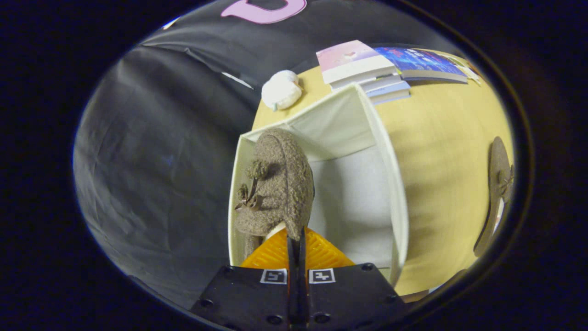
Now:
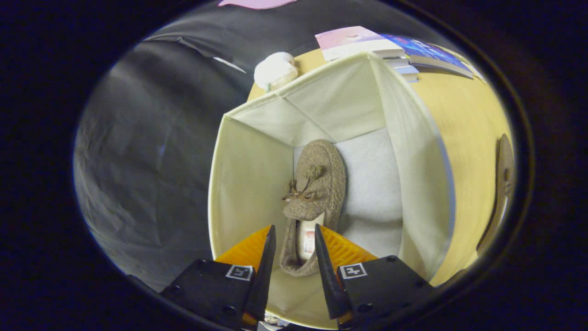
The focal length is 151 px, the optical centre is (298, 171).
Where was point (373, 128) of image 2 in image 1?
[367, 145]
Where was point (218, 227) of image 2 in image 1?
[235, 230]
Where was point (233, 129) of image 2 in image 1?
[249, 149]
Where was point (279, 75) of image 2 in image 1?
[284, 95]
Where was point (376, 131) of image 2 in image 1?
[370, 148]
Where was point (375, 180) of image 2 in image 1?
[370, 191]
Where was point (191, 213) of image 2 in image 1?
[202, 221]
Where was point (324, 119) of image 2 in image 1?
[323, 141]
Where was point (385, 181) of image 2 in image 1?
[378, 191]
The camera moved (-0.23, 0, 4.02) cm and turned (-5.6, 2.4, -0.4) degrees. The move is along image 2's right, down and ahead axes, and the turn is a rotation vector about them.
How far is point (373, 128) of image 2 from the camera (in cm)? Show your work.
In image 1: (367, 145)
Lens distortion: too large to triangulate
Depth ≈ 19.8 cm
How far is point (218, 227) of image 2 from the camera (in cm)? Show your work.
In image 1: (235, 230)
Lens distortion: too large to triangulate
Depth ≈ 14.7 cm
